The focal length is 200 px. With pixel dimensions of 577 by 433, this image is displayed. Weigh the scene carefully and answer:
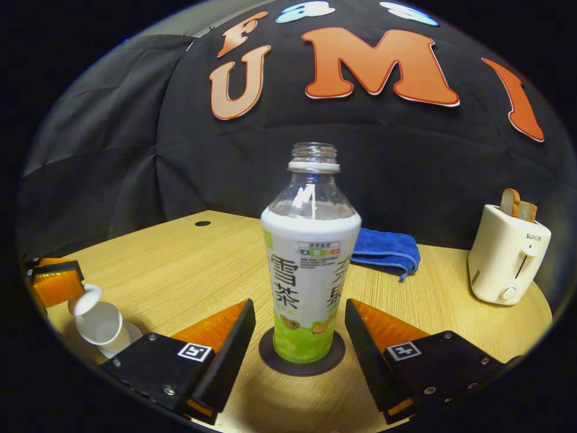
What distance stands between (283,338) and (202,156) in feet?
2.185

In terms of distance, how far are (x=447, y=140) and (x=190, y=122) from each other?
794 millimetres

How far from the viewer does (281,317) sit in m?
0.116

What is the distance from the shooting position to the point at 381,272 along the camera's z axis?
0.983 feet

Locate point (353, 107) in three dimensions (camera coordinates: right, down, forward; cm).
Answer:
(13.8, -27.4, 34.3)

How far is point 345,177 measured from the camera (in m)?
0.420

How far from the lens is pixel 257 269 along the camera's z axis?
335 millimetres

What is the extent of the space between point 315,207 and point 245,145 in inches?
19.52

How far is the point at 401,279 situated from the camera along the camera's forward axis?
26.3 cm

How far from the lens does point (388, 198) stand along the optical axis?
380 mm

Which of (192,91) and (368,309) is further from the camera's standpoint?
(192,91)

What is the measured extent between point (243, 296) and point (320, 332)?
174 mm

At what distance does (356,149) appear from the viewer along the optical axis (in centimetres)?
38.2

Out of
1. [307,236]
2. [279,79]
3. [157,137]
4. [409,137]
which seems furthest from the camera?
[157,137]

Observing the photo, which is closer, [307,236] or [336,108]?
[307,236]

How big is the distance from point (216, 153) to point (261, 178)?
0.198 m

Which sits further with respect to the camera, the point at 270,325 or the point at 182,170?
the point at 182,170

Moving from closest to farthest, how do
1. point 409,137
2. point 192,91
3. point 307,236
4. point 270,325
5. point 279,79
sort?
1. point 307,236
2. point 270,325
3. point 409,137
4. point 279,79
5. point 192,91

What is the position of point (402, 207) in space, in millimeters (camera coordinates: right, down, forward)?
(250, -25, 369)

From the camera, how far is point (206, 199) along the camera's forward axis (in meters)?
0.676

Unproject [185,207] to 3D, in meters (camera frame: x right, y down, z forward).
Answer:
(-0.437, -0.044, 0.733)

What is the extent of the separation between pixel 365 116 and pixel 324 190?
368 millimetres

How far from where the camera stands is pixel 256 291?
0.269m
